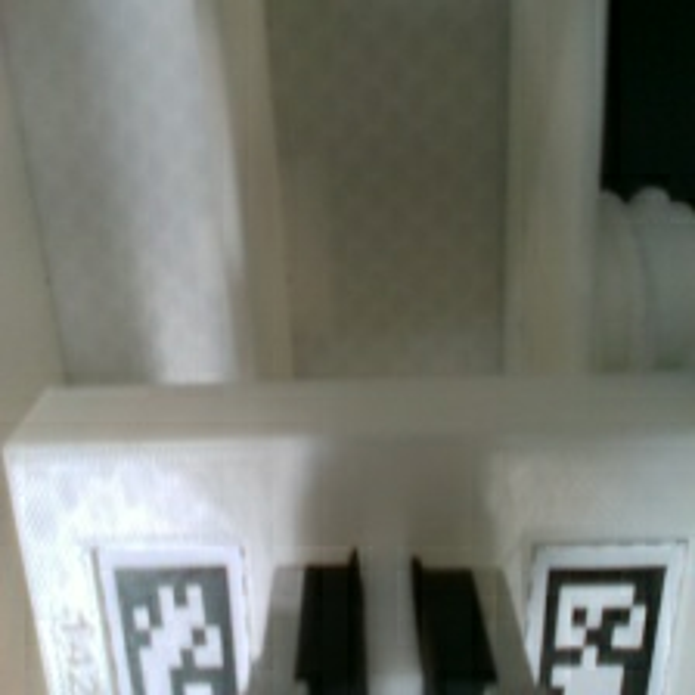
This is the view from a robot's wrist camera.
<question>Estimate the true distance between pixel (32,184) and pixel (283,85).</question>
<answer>69 millimetres</answer>
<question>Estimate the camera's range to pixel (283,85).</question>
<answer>123 millimetres</answer>
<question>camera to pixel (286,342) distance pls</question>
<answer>137 millimetres</answer>
